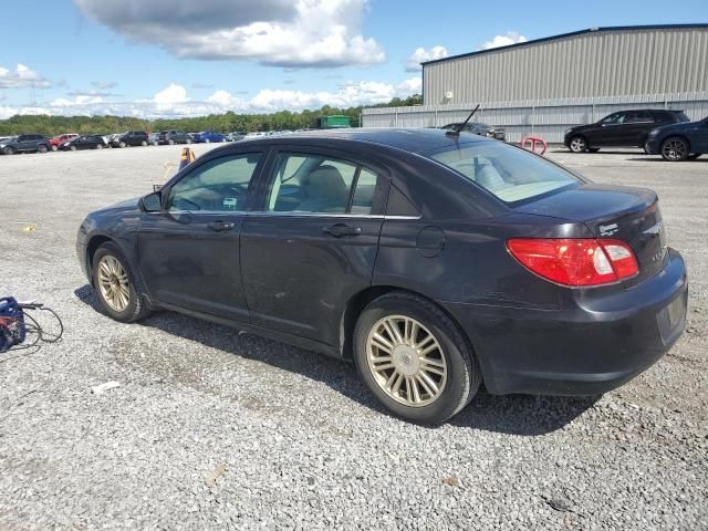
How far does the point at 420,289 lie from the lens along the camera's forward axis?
10.3 feet

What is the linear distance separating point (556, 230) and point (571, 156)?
2086 centimetres

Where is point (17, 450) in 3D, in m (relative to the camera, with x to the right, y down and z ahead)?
(-1.84, 1.01, 3.24)

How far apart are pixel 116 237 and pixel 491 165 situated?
10.4ft

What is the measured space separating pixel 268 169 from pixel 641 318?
245cm

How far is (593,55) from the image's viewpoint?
3488cm

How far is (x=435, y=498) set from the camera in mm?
2730

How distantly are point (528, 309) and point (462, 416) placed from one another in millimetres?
906

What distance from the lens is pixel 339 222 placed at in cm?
350

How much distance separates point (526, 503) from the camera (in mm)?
2662

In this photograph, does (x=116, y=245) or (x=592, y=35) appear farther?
(x=592, y=35)

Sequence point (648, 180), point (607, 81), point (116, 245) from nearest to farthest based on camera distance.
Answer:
point (116, 245) < point (648, 180) < point (607, 81)

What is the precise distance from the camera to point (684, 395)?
139 inches

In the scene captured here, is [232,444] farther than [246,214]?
No

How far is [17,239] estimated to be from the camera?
9.50m

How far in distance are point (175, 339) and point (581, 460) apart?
10.5ft

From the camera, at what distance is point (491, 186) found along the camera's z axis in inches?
130

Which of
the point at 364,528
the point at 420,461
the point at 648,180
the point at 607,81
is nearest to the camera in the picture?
the point at 364,528

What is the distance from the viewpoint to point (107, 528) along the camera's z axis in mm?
2615

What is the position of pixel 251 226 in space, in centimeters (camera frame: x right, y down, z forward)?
(-68, -26, 395)

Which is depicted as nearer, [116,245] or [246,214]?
[246,214]

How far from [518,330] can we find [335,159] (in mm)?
1566

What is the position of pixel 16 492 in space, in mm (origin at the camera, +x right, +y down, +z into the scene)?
(-1637, 1101, 2883)
